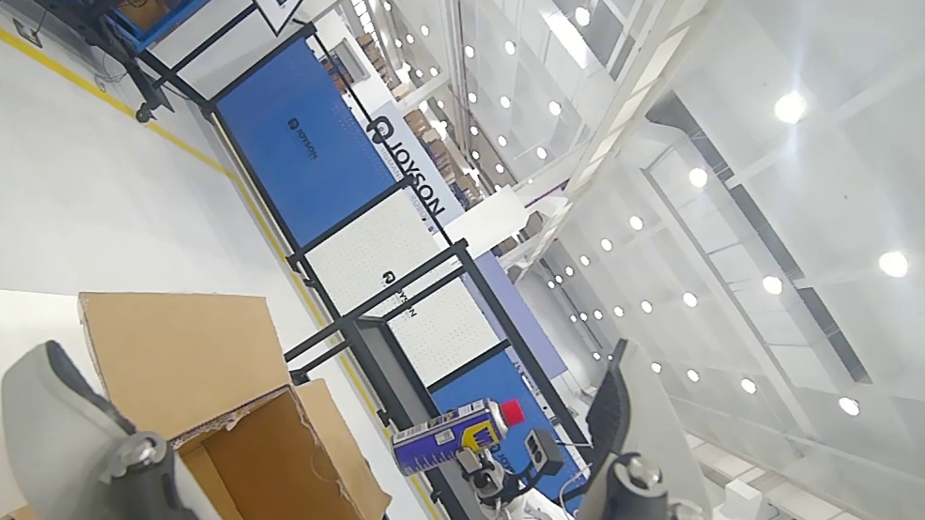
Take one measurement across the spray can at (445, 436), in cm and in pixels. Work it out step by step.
Physical size ≈ 19.1 cm
Opposite edges: (395, 454), (521, 410)
Apparent size = √((521 − 395)² + (454 − 410)²) = 133 px
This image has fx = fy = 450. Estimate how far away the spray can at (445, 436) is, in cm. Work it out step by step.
Distance = focal length × physical size ÷ apparent size = 450 × 19.1 ÷ 133 = 64.6 cm
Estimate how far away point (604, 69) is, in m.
4.667
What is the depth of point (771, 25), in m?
3.692
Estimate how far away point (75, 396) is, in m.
0.085
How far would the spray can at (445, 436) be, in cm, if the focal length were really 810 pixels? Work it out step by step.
Distance = focal length × physical size ÷ apparent size = 810 × 19.1 ÷ 133 = 116.3 cm
